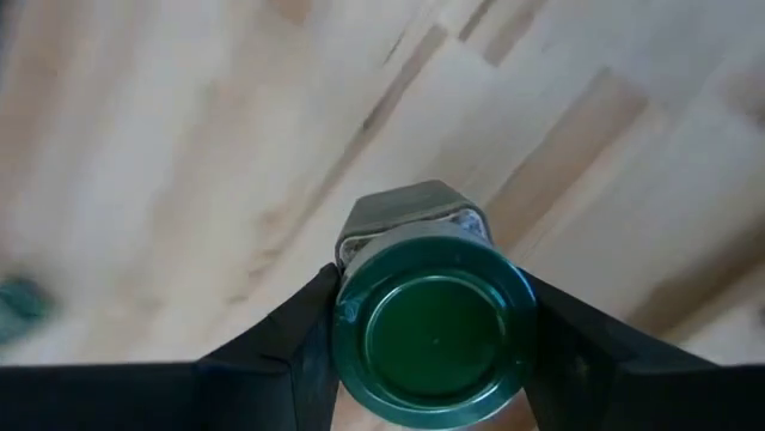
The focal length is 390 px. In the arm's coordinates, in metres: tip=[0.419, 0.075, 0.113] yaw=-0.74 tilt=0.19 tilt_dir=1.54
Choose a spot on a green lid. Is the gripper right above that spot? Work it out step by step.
Green lid: at (434, 333)
Spot straight below the gripper: (427, 283)
Gap right in the image ≈ 0.002 m
Gap up in the image ≈ 0.001 m
Image right, in the arm's axes = (cos(yaw), sin(yaw)) = (cos(-0.74), sin(-0.74)) = (0.738, -0.674)
Image up, in the arm's axes = (-sin(yaw), cos(yaw)) = (0.674, 0.738)
Move = gap right × image right + gap up × image up = 0.002 × (0.738, -0.674) + 0.001 × (0.674, 0.738) = (0.002, -0.001) m
Target = tip + move = (0.419, 0.075) + (0.002, -0.001) = (0.421, 0.074) m
Distance to move = √(0.002² + (-0.001)²) = 0.002 m
Lined up (within 0.02 m)? 0.002 < 0.02, so yes
